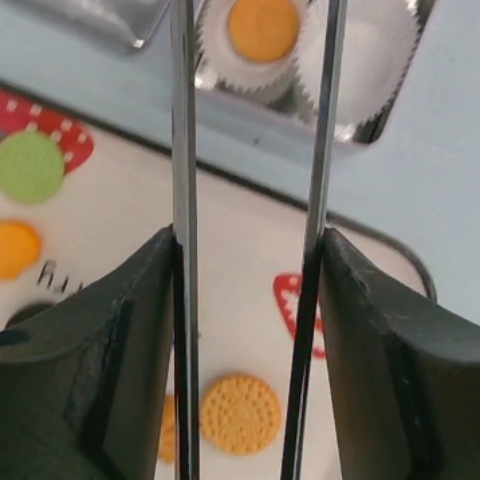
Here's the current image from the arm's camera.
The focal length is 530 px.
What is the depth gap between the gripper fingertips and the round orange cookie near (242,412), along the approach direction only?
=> 0.008m
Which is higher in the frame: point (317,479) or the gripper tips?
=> the gripper tips
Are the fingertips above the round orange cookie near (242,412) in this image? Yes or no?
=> yes
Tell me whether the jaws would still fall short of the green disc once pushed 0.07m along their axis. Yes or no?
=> yes
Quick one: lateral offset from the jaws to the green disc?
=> left: 0.136m
